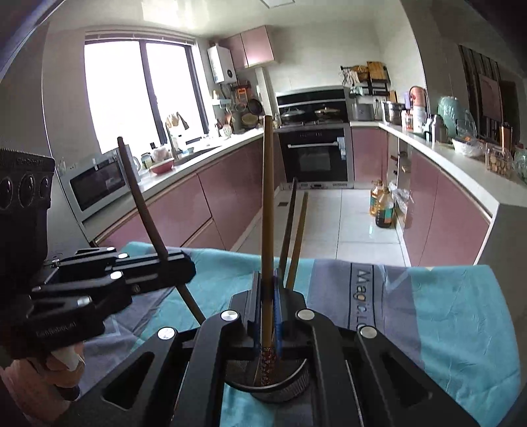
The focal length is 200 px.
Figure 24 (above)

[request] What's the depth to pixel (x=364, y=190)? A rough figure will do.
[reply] 2145 millimeters
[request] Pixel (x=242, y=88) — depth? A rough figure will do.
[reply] 2299 millimeters
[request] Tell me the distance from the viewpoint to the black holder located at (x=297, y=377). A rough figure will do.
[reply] 117 millimeters
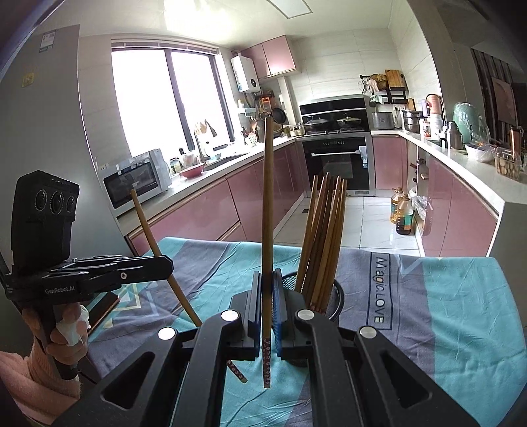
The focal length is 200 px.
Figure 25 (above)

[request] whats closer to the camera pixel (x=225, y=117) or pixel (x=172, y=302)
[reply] pixel (x=172, y=302)
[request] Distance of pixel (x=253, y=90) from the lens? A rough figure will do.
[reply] 2221 millimeters
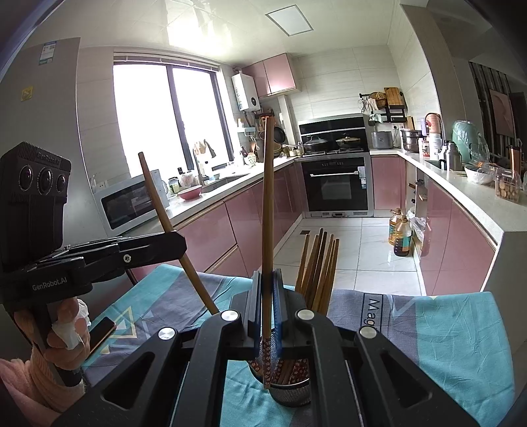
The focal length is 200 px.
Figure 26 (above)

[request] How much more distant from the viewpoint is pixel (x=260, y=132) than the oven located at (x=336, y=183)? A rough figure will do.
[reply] 360 millimeters
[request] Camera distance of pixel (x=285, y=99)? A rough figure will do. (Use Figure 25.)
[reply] 2464 millimeters
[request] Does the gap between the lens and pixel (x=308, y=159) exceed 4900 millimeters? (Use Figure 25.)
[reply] no
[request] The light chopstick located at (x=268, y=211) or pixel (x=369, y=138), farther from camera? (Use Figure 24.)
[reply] pixel (x=369, y=138)
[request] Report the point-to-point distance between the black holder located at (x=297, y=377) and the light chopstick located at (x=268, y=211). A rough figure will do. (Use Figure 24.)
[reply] 125 millimeters
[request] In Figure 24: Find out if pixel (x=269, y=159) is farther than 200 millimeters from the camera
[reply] no
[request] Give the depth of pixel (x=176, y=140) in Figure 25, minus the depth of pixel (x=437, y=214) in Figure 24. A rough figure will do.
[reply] 1006 millimeters
